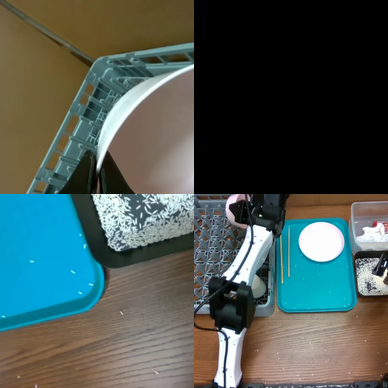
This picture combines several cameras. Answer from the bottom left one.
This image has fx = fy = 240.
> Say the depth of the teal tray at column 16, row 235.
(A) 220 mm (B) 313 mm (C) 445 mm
(B) 313 mm
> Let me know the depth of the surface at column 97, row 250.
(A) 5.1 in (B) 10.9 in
(B) 10.9 in
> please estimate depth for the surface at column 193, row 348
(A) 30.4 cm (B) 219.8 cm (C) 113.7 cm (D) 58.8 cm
(A) 30.4 cm
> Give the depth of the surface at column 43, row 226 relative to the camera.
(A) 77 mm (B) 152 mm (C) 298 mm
(C) 298 mm
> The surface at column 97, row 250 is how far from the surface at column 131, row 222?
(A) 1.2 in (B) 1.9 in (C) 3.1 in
(B) 1.9 in
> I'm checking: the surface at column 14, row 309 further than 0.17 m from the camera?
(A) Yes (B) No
(A) Yes
